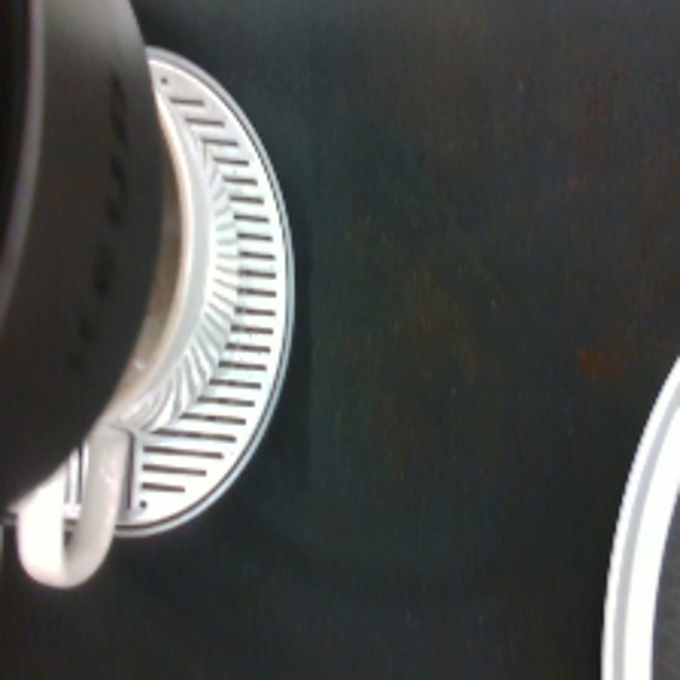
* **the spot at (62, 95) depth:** 12.2 cm
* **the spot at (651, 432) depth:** 36.0 cm
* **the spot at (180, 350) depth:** 28.5 cm
